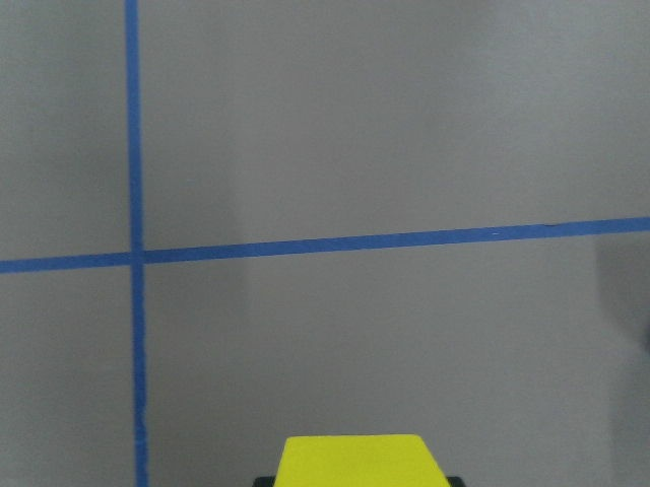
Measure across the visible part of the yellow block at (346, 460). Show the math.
Actual size ≈ 4.8 cm
Edges: (280, 460), (435, 460)
Size in pixels = 435 - 280 = 155 px
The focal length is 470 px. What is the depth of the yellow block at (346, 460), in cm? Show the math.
Distance = focal length × actual size / size in pixels = 470 × 4.8 / 155 = 14.6 cm
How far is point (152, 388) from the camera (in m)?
0.35
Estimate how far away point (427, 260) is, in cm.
34.3
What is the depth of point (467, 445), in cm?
33.7
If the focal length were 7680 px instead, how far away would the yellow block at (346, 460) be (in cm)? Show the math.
Distance = focal length × actual size / size in pixels = 7680 × 4.8 / 155 = 237.8 cm
